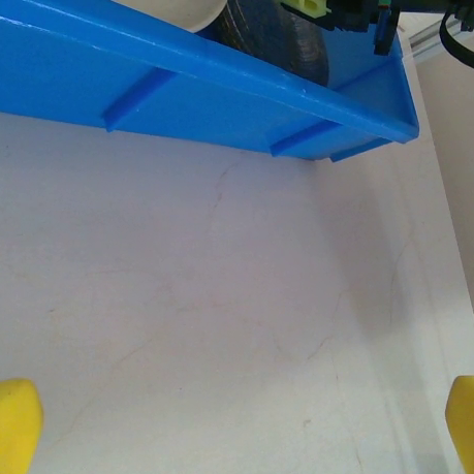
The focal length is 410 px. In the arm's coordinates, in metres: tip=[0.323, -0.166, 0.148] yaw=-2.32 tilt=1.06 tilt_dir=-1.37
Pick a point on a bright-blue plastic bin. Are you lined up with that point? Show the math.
Bright-blue plastic bin: at (89, 62)
Where the gripper would land if it went straight down: (32, 397)
Offset right in the image ≈ -0.022 m (measured parallel to the ground, though from here the point appears right of the landing spot)
Offset up in the image ≈ 0.127 m
Image right, in the arm's axes = (cos(yaw), sin(yaw)) = (cos(-2.32), sin(-2.32)) = (-0.681, -0.732)
Image up, in the arm's axes = (-sin(yaw), cos(yaw)) = (0.732, -0.681)
Move = offset right × image right + offset up × image up = -0.022 × (-0.681, -0.732) + 0.127 × (0.732, -0.681) = (0.108, -0.070) m
New position = tip + move = (0.323, -0.166) + (0.108, -0.070) = (0.431, -0.236) m
Length of the move = √(0.108² + (-0.070)²) = 0.129 m
Lined up (within 0.02 m)? 0.129 ≥ 0.02, so no
